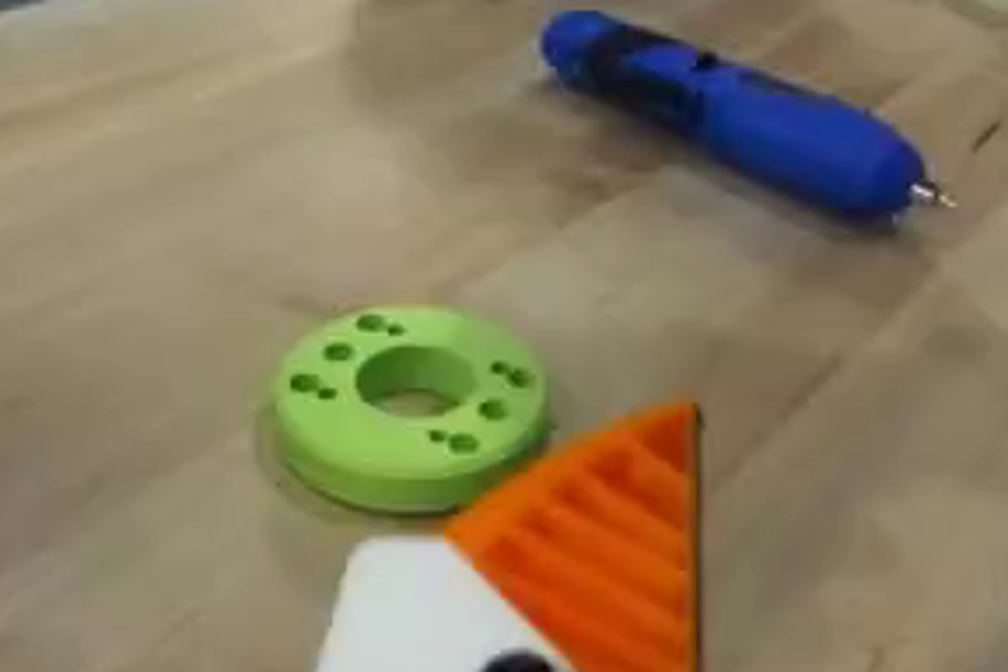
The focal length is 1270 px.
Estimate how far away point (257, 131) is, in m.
0.571
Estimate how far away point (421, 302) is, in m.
0.487
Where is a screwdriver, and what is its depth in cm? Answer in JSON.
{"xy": [785, 131], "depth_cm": 57.3}
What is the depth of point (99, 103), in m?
0.570
